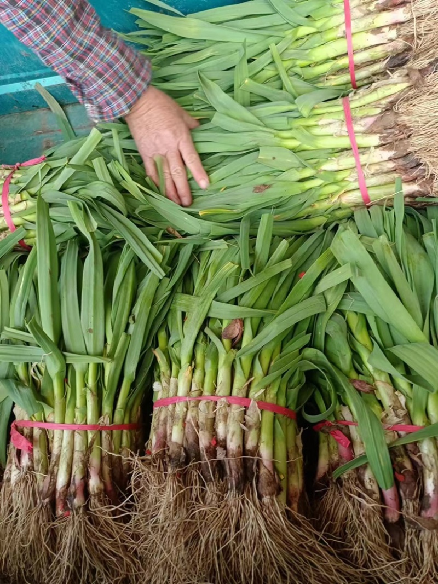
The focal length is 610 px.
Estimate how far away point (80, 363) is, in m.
0.836
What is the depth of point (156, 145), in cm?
92.8
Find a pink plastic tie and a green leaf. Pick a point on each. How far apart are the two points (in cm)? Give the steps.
Pink plastic tie: at (229, 400), depth ≈ 79.9 cm
Green leaf: at (48, 273), depth ≈ 83.2 cm
Difference across the image ≈ 29.8 cm
Depth difference = 83.2 - 79.9 = 3.3 cm
Total distance = sqrt(difference across the image^2 + depth difference^2) = sqrt(29.8^2 + 3.3^2) = 30.0 cm
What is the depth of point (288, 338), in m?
0.843
